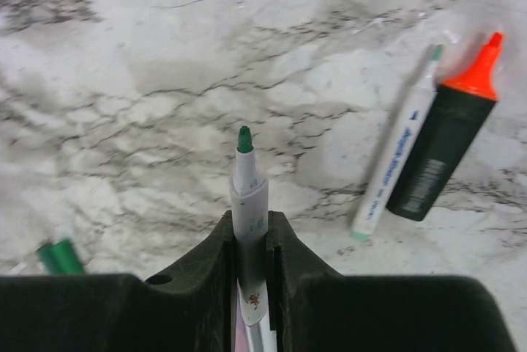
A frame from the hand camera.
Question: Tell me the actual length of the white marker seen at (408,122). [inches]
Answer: Roughly 4.4 inches at its longest.

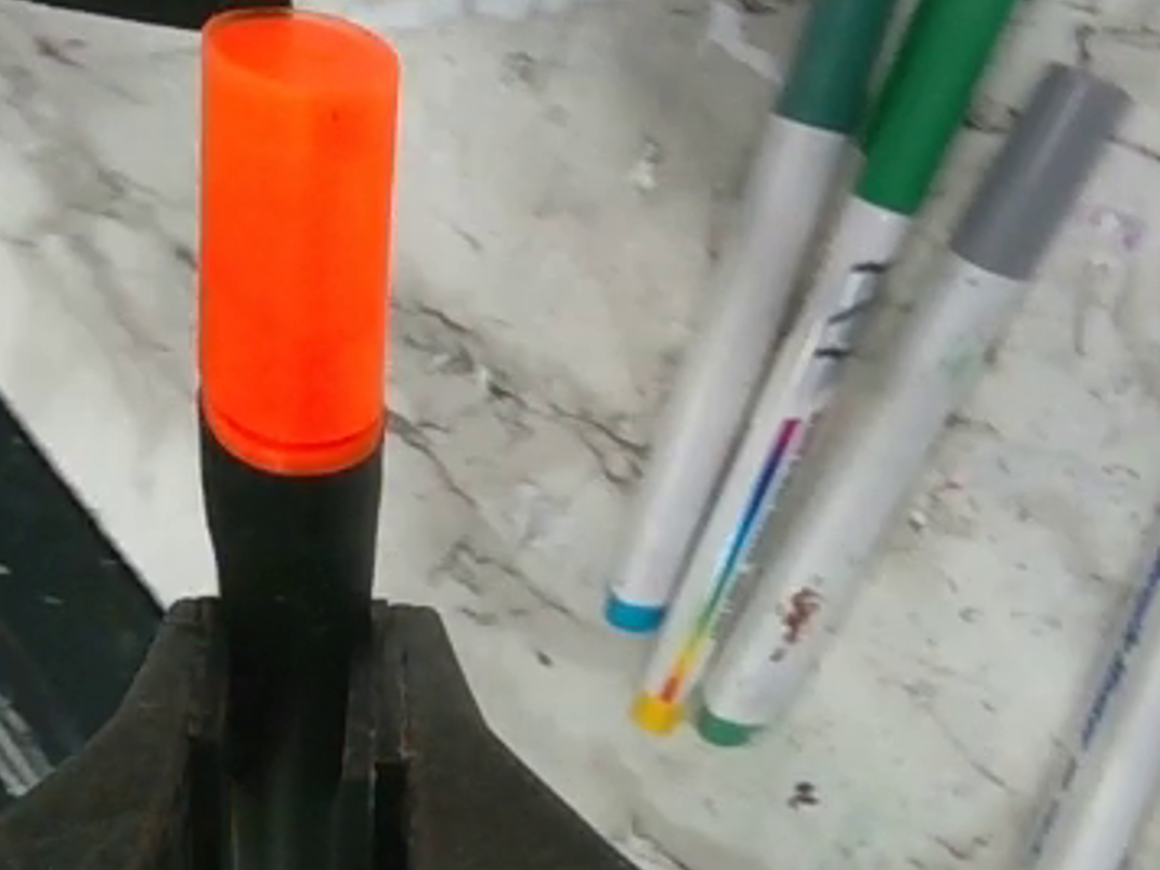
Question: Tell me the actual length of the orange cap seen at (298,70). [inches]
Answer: Roughly 1.5 inches at its longest.

